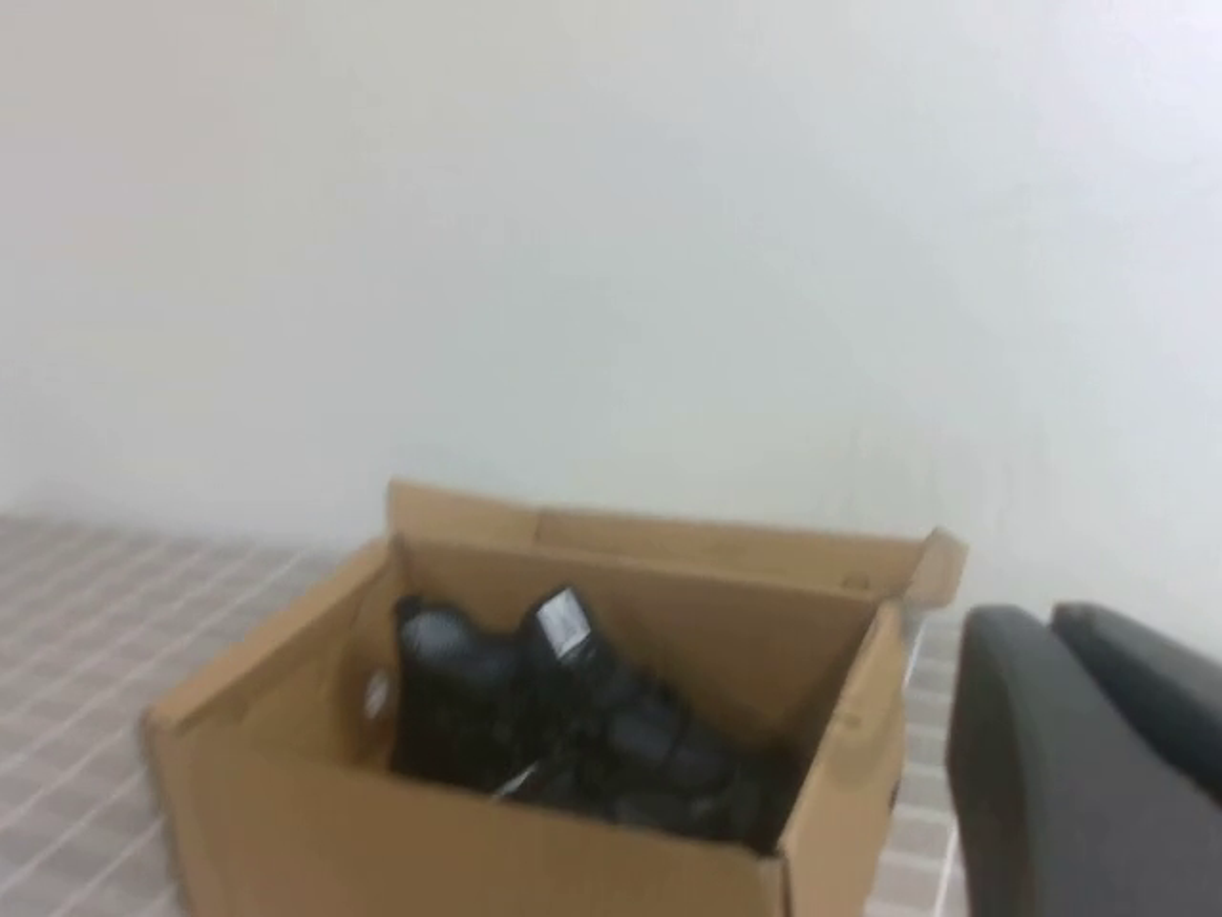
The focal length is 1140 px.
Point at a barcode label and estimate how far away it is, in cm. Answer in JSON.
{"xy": [562, 616], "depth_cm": 62.7}
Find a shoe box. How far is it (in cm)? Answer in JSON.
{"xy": [774, 629], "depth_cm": 62.8}
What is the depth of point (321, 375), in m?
0.949
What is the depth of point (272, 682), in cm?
60.6
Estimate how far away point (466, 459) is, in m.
0.925
